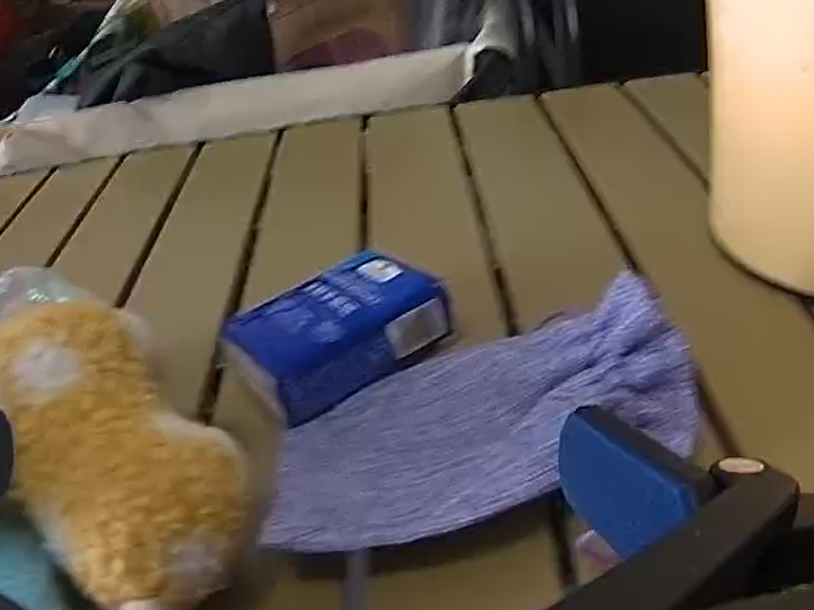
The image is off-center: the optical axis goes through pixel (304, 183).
Estimate the offset from the camera to the yellow plush in meters, expressed along x right, y down, z forward. -0.045, 0.060, 0.213
